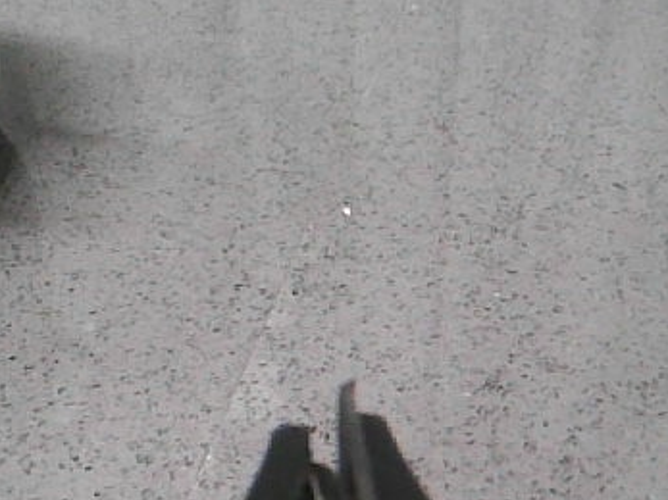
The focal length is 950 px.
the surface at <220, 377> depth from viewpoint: 324 mm
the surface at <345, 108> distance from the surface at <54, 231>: 155 mm
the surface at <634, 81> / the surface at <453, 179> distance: 130 mm
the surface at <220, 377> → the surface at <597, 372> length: 129 mm
